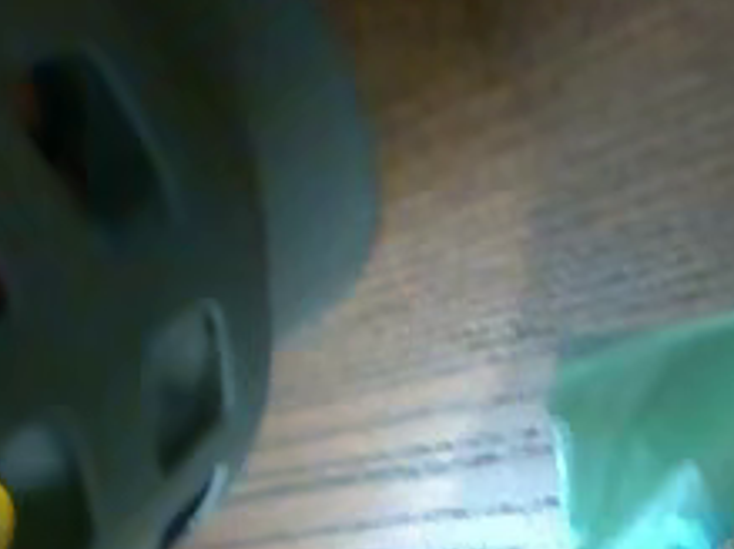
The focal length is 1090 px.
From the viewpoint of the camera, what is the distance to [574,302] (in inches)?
6.20

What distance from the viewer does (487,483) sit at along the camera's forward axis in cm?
18.6

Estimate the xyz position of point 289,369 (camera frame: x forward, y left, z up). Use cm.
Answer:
(20.5, 1.3, -1.8)

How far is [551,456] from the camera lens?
0.570ft

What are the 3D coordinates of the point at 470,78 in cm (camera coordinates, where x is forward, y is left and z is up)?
(15.2, -1.5, 2.7)

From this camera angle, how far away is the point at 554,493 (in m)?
0.177

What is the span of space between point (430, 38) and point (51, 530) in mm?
81

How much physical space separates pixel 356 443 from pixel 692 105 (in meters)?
0.097

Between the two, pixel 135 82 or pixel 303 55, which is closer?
pixel 135 82

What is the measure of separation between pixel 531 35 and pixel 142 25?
1.90 inches

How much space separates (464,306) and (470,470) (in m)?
0.033

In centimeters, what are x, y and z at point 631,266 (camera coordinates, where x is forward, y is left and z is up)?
(14.8, -3.7, 0.1)

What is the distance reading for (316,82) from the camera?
15.7 centimetres

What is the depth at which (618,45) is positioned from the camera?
0.136 metres

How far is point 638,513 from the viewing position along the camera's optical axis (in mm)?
112

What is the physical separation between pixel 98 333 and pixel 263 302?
0.093 feet

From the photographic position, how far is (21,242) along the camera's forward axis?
10.8 centimetres

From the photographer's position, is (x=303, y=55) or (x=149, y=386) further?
(x=303, y=55)

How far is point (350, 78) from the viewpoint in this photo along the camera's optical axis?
0.164 meters

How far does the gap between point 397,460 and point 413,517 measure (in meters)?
0.013
